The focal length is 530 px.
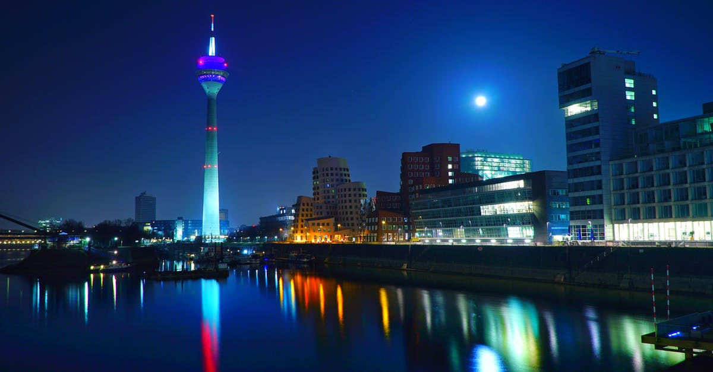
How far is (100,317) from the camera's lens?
57.9 meters

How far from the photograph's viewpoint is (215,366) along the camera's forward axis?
121ft

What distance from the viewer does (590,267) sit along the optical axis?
6812 centimetres

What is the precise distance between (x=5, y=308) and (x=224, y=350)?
3928 centimetres

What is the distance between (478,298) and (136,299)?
45.0 meters

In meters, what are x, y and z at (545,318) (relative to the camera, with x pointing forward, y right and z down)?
(48.19, 17.11, 12.03)

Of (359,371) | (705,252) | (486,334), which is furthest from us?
(705,252)

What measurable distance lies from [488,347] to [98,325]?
38.1 metres

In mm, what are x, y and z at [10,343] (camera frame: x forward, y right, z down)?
(45156, -29265, 13337)

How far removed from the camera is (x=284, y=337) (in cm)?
4600

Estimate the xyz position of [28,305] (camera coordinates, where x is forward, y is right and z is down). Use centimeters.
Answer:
(6644, -4084, 1488)

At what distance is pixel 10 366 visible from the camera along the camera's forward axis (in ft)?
124

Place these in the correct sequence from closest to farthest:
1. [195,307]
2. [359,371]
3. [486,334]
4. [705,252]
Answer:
[359,371], [486,334], [705,252], [195,307]

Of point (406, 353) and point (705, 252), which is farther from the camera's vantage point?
point (705, 252)

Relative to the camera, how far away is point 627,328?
4272 centimetres

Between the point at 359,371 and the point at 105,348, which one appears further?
the point at 105,348

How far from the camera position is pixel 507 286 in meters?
72.6

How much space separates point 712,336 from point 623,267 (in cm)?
4048

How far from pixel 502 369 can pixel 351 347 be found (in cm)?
1246

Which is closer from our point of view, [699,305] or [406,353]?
[406,353]

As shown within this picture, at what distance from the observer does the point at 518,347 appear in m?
38.4

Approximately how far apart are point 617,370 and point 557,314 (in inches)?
733

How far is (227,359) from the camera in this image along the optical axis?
38.7 meters
